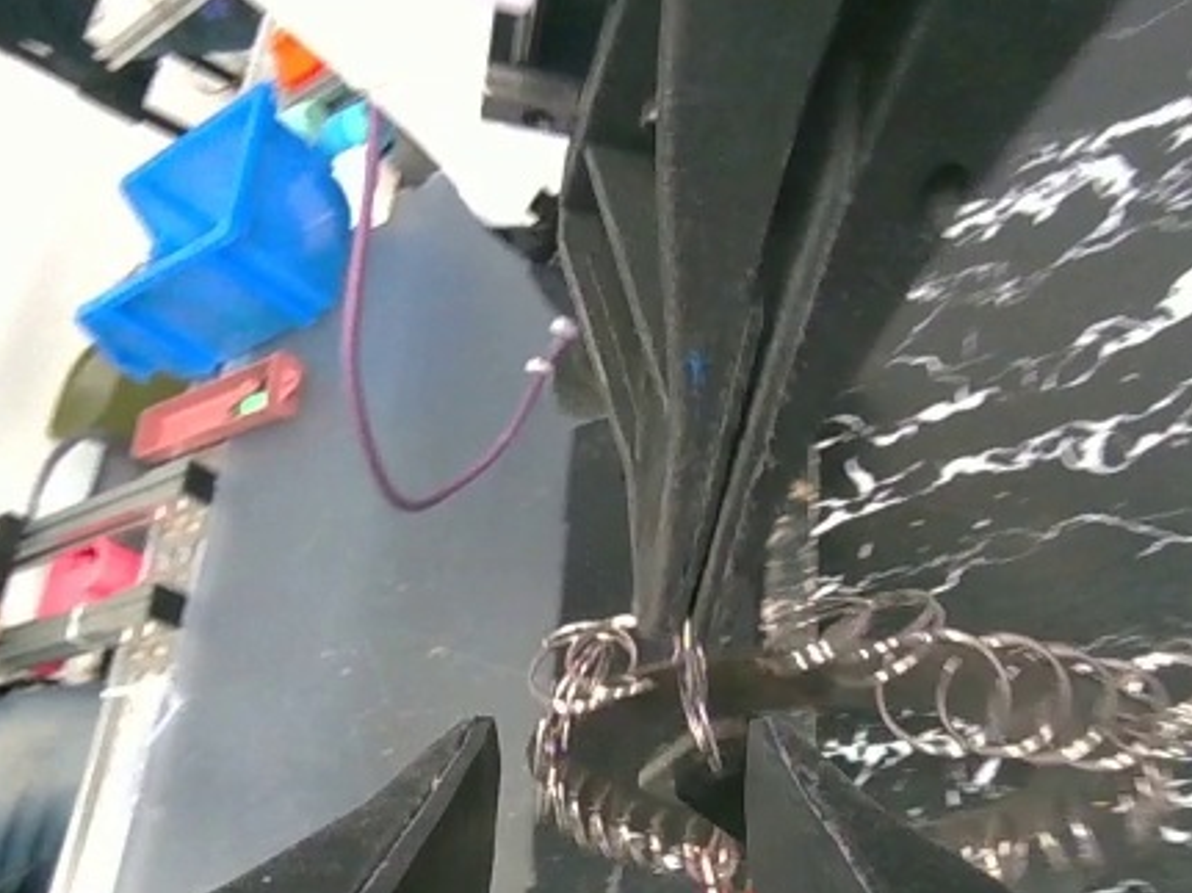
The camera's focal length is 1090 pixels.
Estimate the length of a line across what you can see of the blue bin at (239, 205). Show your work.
Actual size ≈ 24.4 cm
Opposite edges: (91, 334), (330, 174)
Apparent size = sqrt((330 - 91)^2 + (334 - 174)^2) = 288 px
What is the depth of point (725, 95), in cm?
13.1
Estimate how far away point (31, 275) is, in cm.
231.1
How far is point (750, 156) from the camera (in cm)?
13.7
